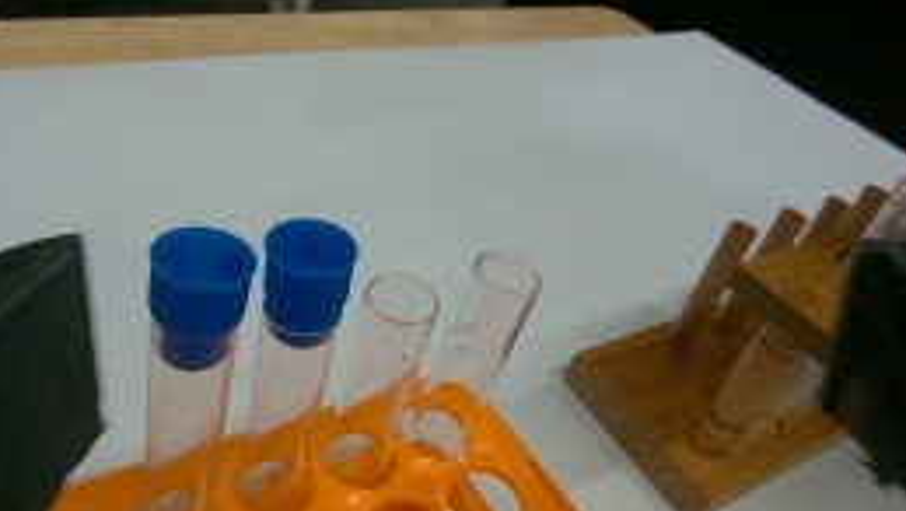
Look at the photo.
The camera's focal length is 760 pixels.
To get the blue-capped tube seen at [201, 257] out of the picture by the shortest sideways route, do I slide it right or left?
left
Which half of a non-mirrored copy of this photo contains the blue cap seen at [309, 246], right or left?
left
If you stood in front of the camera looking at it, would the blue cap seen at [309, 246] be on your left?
no
